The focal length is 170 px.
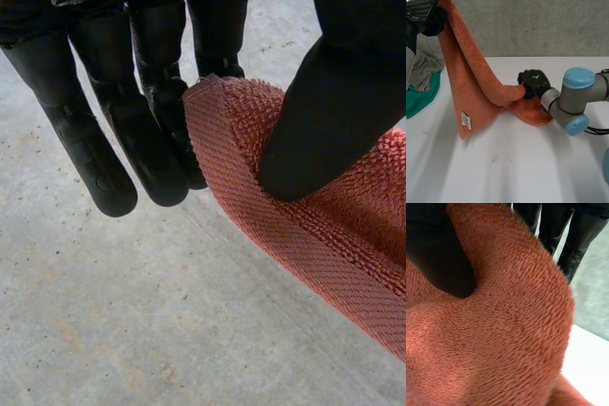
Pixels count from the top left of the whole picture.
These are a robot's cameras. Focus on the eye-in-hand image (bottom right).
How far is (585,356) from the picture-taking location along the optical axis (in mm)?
294

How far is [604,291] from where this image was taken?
1.513 feet

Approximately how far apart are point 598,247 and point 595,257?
0.027 m

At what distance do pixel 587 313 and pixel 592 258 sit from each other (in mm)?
157

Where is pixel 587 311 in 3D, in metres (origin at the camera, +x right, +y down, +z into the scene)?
(0.231, 0.019, 0.487)

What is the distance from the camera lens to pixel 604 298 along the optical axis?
462 mm

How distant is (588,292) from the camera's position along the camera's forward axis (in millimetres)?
485

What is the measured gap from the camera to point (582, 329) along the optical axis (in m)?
0.461

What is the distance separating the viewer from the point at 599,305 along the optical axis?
46.8 centimetres

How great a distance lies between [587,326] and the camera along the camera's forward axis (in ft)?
1.599

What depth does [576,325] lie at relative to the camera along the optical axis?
0.487 m

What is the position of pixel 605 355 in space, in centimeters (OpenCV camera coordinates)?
(19.3, 10.1, 33.3)
